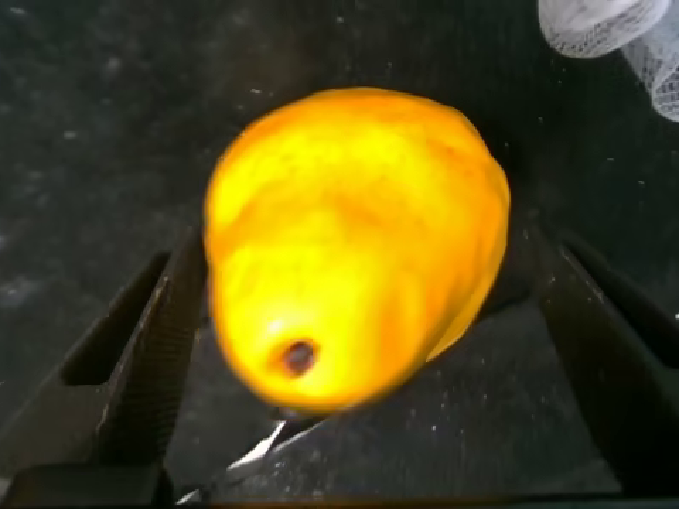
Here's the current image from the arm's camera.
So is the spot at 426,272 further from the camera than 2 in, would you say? Yes.
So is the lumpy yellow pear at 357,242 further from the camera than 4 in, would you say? No.
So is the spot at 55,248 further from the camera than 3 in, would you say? Yes.
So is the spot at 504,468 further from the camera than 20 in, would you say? No.
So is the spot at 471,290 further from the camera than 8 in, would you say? No.
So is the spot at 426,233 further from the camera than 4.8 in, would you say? No.
